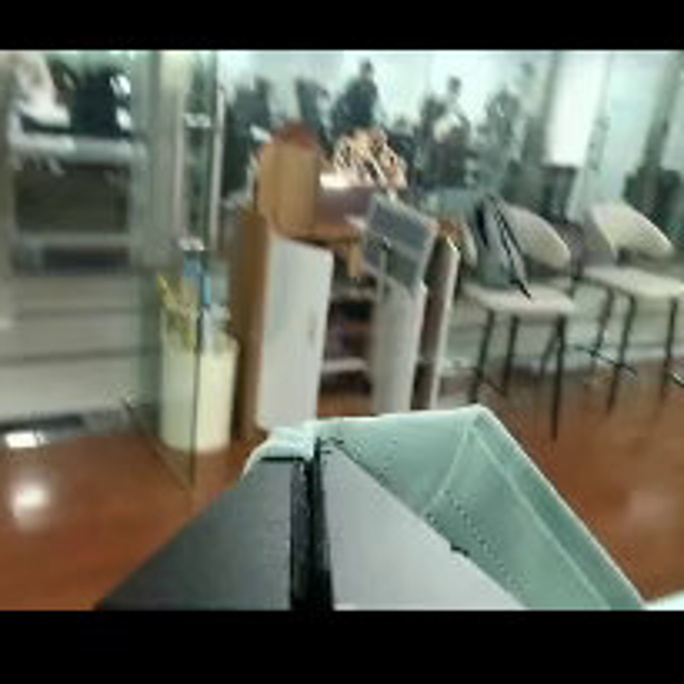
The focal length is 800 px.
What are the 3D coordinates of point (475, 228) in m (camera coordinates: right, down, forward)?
(0.510, -0.434, 3.084)

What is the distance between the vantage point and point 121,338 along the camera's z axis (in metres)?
2.913

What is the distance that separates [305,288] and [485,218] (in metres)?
0.864

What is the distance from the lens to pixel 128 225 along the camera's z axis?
2.765 metres

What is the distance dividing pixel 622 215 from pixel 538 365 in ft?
2.436

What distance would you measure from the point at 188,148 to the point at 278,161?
0.296 metres

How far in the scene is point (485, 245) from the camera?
3.113 meters

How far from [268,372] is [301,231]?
1.607ft

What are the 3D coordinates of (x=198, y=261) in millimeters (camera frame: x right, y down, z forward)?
(-464, -259, 2581)

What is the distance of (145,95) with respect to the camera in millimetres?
2564

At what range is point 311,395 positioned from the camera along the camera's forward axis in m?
2.729

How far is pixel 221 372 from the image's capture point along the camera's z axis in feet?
8.478

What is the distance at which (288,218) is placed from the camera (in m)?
2.613

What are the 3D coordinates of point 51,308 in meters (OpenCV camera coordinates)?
(-1.016, -0.117, 2.779)

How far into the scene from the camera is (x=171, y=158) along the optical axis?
2.596 m

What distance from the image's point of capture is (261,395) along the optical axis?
2764mm
